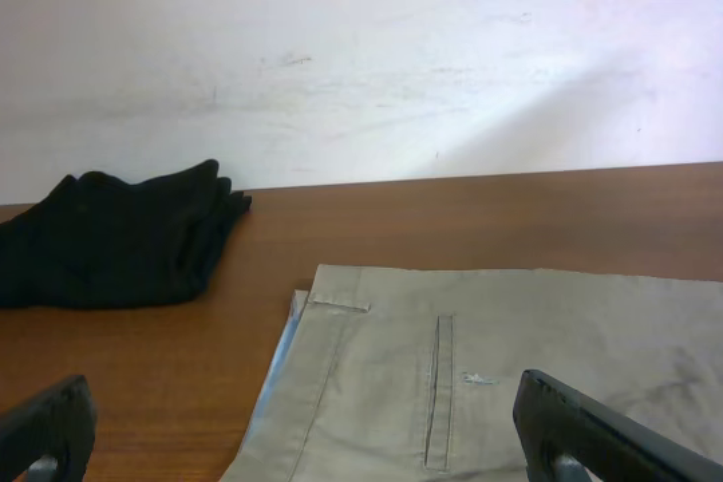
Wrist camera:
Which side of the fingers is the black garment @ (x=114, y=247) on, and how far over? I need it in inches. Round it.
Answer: Left 8 inches
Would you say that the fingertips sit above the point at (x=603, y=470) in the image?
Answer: Yes
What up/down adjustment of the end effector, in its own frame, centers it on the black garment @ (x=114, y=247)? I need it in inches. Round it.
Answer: Down 5 inches
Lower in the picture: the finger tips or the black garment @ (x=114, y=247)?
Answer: The finger tips
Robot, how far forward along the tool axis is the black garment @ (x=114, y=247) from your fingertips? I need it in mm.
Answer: About 337 millimetres
